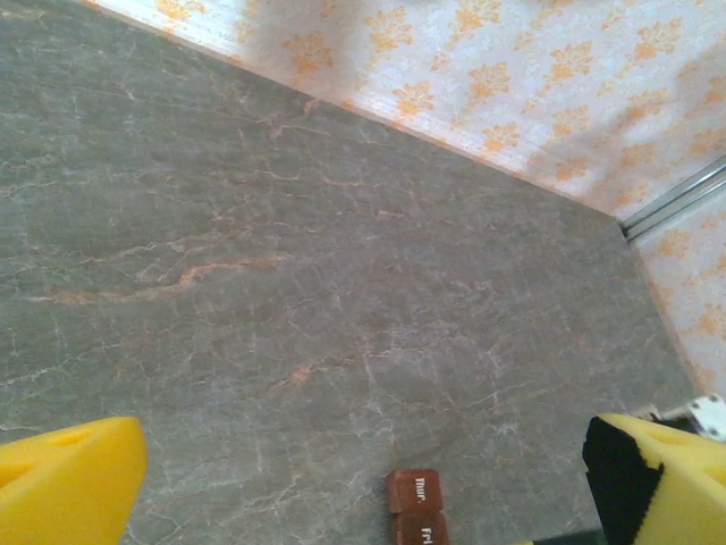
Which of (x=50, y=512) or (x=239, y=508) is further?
(x=239, y=508)

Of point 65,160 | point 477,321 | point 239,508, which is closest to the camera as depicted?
point 239,508

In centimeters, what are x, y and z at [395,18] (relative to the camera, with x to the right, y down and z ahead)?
(4.1, -27.3, 47.5)

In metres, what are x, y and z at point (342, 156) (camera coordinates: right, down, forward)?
(-0.017, -0.131, 0.497)

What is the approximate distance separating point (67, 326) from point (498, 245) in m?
0.453

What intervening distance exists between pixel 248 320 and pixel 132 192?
0.458ft

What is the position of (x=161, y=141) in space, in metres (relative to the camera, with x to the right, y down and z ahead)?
(-0.173, -0.117, 0.392)

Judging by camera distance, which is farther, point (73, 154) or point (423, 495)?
point (73, 154)

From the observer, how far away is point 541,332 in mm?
505

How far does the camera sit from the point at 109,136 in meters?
0.369

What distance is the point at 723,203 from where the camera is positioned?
0.677 m

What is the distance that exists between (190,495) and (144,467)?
0.205m

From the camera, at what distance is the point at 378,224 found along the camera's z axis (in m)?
0.468

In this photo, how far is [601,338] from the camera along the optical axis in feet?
1.817

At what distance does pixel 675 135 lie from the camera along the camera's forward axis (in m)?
0.633

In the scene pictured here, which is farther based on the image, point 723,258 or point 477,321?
point 723,258

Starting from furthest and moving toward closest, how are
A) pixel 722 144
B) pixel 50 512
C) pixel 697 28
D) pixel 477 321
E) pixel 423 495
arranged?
pixel 722 144, pixel 697 28, pixel 477 321, pixel 423 495, pixel 50 512

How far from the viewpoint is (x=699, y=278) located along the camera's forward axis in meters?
0.687

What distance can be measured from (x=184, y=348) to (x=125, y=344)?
3.7cm

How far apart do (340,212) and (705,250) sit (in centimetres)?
60.7

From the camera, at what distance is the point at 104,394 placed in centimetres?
27.5

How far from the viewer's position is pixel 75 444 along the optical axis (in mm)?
78

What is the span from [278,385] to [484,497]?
194 mm
